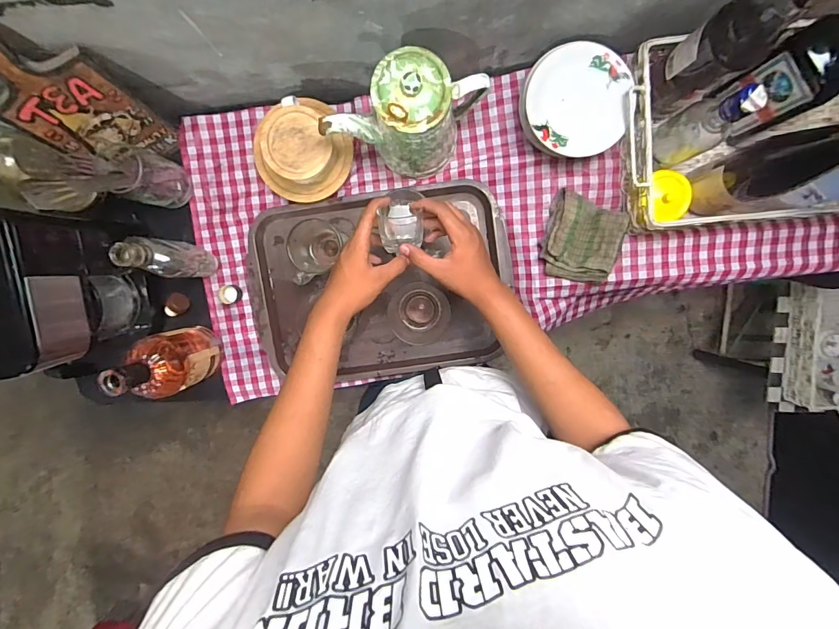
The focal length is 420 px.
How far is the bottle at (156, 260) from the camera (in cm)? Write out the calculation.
Endpoints: (107, 252), (218, 265)
True span ≈ 16.8 cm
Span in pixels = √((218 − 107)² + (265 − 252)²) = 112 px
Depth = focal length × true span ÷ span in pixels = 420 × 16.8 ÷ 112 = 63.0 cm
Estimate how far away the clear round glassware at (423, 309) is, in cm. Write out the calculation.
Endpoints: (419, 281), (419, 345)
True span ≈ 10.8 cm
Span in pixels = 345 − 281 = 64 px
Depth = focal length × true span ÷ span in pixels = 420 × 10.8 ÷ 64 = 70.9 cm
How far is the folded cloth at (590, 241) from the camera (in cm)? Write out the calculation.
Endpoints: (581, 195), (552, 277)
True span ≈ 13.7 cm
Span in pixels = √((581 − 552)² + (277 − 195)²) = 87 px
Depth = focal length × true span ÷ span in pixels = 420 × 13.7 ÷ 87 = 66.1 cm
